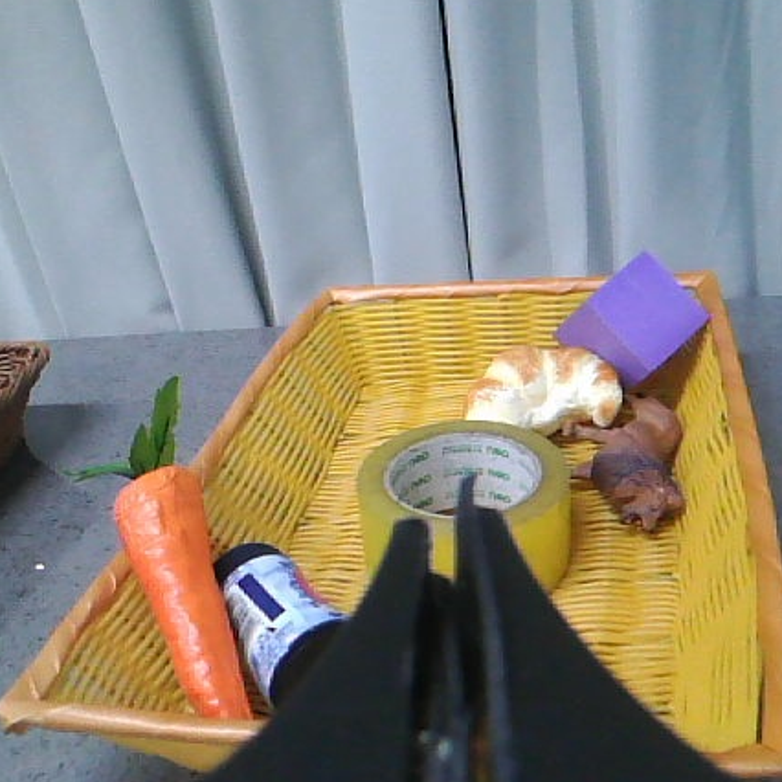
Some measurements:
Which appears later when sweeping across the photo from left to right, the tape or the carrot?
the tape
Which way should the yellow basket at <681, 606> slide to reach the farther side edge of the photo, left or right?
left
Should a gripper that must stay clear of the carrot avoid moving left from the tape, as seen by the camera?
yes
